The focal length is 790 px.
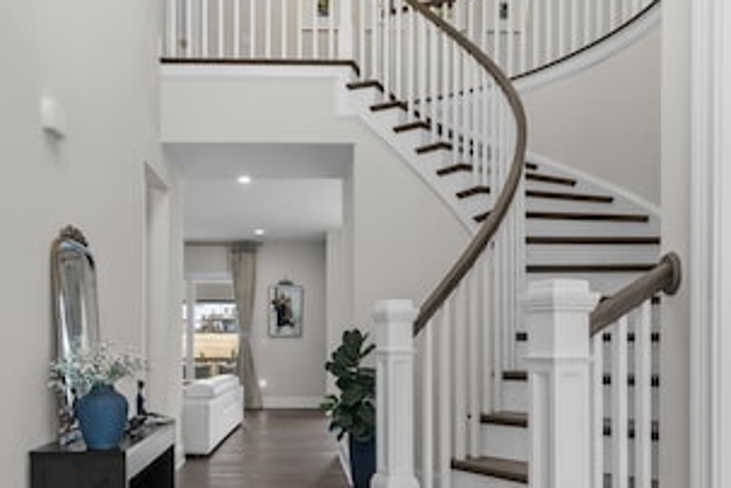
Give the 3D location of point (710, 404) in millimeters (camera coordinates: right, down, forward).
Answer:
(899, 427, 2125)

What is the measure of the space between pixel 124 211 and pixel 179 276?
7.03 feet

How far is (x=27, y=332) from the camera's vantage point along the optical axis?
285cm

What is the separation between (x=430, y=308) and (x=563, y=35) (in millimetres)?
3890

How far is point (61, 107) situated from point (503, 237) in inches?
80.9

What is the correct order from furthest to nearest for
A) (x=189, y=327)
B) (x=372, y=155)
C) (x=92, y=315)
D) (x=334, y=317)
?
(x=189, y=327), (x=334, y=317), (x=372, y=155), (x=92, y=315)

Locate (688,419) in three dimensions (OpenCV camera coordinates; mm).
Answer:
(882, 487, 2217)

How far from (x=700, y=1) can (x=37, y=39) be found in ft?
7.47

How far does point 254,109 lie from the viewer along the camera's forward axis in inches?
233

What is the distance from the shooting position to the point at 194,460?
6.70 meters

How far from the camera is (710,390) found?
6.98 ft

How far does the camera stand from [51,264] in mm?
3091

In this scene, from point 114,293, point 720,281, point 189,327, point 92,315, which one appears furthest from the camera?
point 189,327

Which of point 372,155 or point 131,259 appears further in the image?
point 372,155

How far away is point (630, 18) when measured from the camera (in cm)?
585

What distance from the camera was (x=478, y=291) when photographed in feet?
11.7

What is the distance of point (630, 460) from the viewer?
300 cm

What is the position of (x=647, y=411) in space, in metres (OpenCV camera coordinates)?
(0.77, 0.46, 2.20)

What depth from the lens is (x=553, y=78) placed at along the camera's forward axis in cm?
654

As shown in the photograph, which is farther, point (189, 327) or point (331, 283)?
point (189, 327)

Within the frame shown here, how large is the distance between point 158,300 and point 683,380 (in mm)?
4355

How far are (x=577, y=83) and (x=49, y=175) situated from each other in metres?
4.42

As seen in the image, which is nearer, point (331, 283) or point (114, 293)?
point (114, 293)
